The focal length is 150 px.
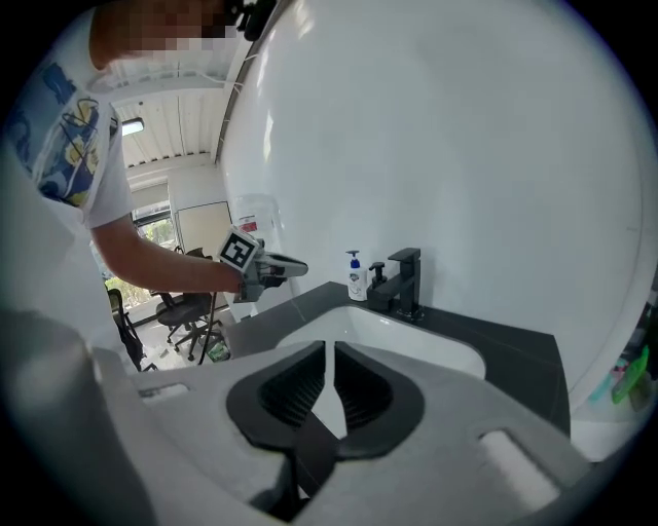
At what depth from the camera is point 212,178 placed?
2.229 metres

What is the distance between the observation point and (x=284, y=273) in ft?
1.092

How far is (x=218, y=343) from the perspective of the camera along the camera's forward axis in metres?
1.135

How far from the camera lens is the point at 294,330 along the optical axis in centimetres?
41.6

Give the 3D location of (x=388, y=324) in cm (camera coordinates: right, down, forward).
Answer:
(16.1, 16.7, 39.9)

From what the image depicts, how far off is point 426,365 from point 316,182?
2.209ft

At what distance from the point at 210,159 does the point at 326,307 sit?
11.356ft

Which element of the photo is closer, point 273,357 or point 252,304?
point 273,357

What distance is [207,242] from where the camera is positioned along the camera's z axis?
7.259 feet

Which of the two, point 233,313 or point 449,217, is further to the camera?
point 233,313

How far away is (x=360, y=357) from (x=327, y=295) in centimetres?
51.3

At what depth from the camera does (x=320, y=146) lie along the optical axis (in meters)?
0.520

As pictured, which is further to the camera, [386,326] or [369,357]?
[386,326]

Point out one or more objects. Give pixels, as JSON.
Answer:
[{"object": "basin", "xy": [411, 353]}]

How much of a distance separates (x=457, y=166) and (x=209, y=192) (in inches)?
130.78

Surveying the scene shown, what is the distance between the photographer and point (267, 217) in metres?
0.929

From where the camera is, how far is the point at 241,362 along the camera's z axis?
6.9 centimetres

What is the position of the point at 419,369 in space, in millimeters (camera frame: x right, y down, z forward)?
(45, 53, 63)
